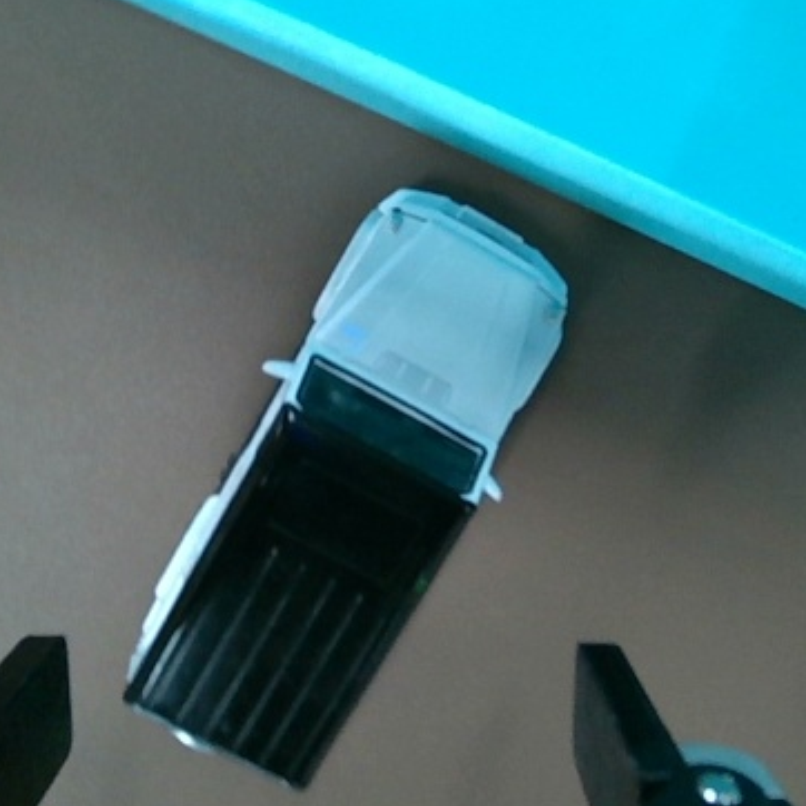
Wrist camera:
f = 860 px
whats the distance gripper tips -> the turquoise bin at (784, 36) Answer: The turquoise bin is located 17.3 cm from the end effector's fingertips.
